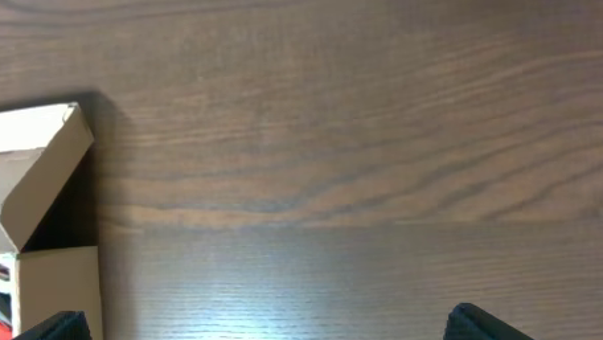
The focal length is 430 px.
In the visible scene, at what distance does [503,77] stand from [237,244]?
0.25m

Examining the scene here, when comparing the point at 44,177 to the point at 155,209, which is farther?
the point at 155,209

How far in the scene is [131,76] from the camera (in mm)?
385

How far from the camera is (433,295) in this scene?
1.109 feet

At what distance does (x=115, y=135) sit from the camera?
384 millimetres

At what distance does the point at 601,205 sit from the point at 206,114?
0.31 metres

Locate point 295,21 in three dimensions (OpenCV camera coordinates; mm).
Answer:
(-6, -125, 368)

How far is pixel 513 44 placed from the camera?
1.127ft

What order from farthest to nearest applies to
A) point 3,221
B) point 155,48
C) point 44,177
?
point 155,48
point 44,177
point 3,221

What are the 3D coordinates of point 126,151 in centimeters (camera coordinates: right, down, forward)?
(-16.1, -1.7, 38.2)

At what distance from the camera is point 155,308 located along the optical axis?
1.206 ft

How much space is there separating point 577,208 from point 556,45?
0.12 m

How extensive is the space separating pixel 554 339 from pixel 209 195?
28.8 centimetres

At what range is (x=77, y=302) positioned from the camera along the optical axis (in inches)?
13.54

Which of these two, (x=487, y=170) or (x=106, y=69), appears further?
(x=106, y=69)

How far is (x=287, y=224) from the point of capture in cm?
35.7

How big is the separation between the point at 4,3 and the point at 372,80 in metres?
0.37

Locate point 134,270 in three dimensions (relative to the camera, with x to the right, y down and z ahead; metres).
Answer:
(-0.151, 0.091, 0.373)

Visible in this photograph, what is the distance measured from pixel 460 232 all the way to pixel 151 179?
262 mm

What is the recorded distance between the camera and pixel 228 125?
370 mm

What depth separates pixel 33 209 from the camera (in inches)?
11.90

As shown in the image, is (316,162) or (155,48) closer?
(316,162)

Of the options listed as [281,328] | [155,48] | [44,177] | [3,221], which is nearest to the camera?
[3,221]
